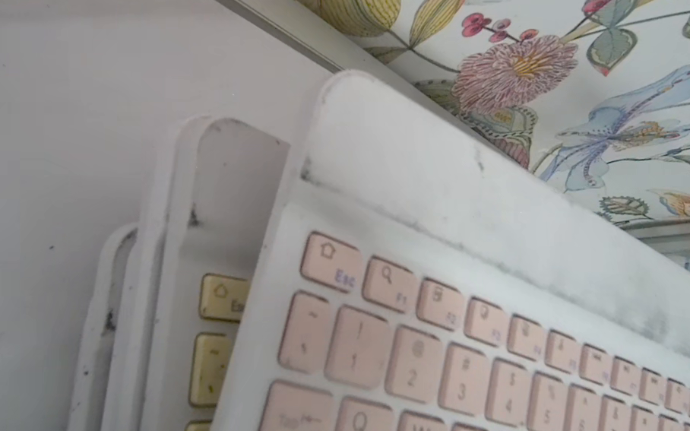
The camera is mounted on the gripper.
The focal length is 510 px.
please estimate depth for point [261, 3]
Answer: 23.4 cm
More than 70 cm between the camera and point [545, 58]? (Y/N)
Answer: N
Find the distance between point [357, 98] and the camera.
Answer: 10.5 cm
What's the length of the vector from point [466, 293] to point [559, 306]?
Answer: 3.7 cm
